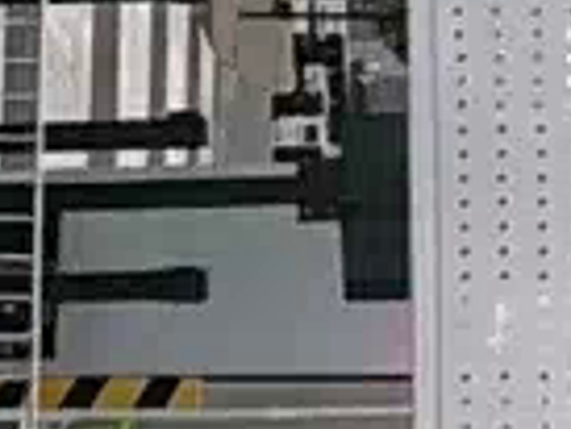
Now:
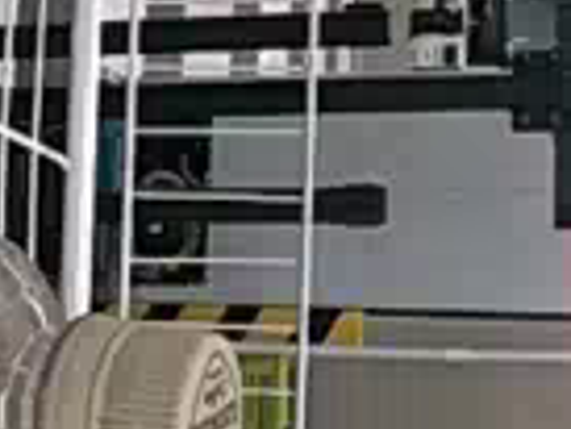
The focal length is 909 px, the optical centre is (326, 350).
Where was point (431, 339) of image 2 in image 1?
[264, 401]
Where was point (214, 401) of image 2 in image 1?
out of view
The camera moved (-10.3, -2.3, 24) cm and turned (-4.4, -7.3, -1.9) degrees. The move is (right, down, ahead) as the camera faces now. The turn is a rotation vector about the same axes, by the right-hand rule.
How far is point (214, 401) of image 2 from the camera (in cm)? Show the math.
In image 1: out of view, so can't triangulate
Estimated depth ≈ 14.4 cm
